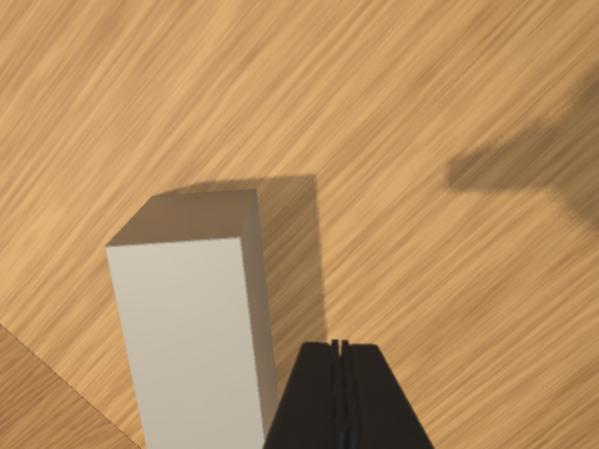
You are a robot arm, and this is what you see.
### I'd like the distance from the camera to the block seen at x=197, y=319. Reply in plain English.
The block seen at x=197, y=319 has a depth from the camera of 20.7 cm.

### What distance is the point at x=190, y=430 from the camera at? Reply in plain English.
The camera is separated from the point at x=190, y=430 by 22.4 cm.

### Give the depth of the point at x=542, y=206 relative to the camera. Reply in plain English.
The range from the camera to the point at x=542, y=206 is 25.8 cm.

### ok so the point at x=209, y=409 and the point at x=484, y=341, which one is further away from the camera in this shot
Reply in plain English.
When the point at x=209, y=409 and the point at x=484, y=341 are compared by camera distance, the farther is the point at x=484, y=341.

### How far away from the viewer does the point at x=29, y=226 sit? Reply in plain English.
Relative to the camera, the point at x=29, y=226 sits at a depth of 26.5 cm.

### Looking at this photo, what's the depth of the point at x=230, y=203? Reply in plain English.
From the viewpoint of this photo, the point at x=230, y=203 is 23.6 cm away.

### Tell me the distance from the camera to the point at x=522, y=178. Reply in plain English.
As far as I can tell, the point at x=522, y=178 is 25.4 cm from the camera.

